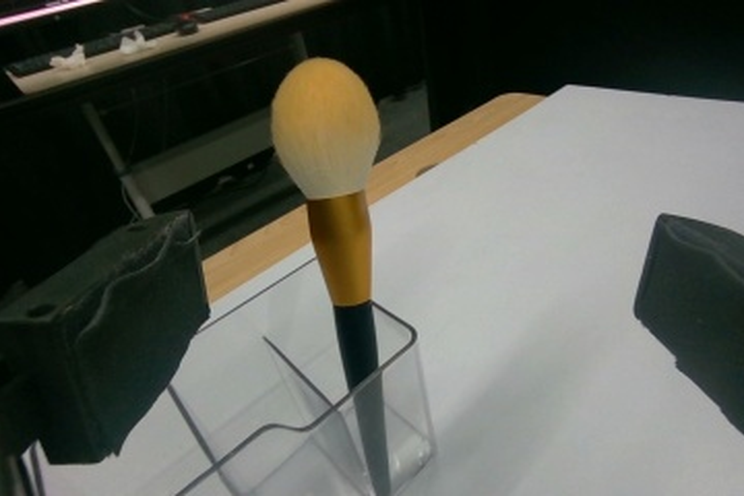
1. Measure the width of the gold ferrule from the image. Tell me briefly.
Around 0.8 inches across.
2. Looking at this photo, is the makeup brush or the keyboard near column 32, row 67 farther from where the picture was taken? Tell me briefly.
The keyboard.
3. If I'm looking through this camera, how far away is the gold ferrule? Tell me briefly.
It's 6.8 inches away.
4. What is the longest measurement of the gold ferrule? Tell me briefly.
It's about 1.7 inches long.
